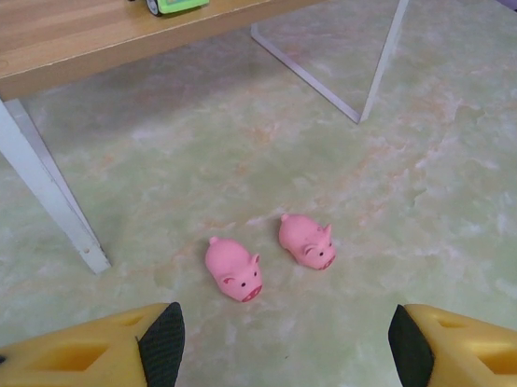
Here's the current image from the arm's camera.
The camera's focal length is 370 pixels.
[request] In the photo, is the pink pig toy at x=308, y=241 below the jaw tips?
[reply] no
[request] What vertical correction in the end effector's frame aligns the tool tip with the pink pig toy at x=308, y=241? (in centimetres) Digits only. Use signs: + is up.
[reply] -9.6
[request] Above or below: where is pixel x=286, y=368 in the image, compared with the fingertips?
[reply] below
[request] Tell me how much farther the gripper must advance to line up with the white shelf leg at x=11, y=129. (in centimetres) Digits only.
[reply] 8.1
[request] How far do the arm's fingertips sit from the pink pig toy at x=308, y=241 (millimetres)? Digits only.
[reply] 177
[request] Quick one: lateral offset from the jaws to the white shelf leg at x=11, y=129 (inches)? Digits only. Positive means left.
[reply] +4.9
